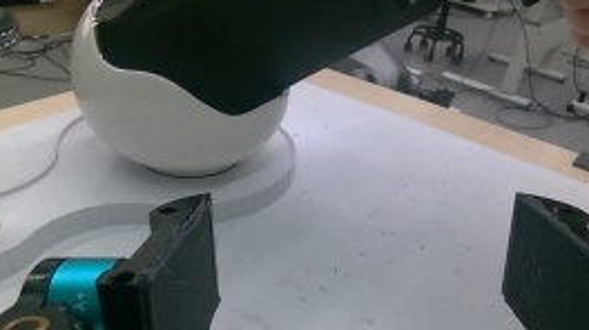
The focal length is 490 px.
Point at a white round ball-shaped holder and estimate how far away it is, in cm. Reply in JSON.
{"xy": [170, 132], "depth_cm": 27.4}
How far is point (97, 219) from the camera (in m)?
0.28
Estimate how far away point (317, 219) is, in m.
0.32
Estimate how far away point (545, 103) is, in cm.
252.5
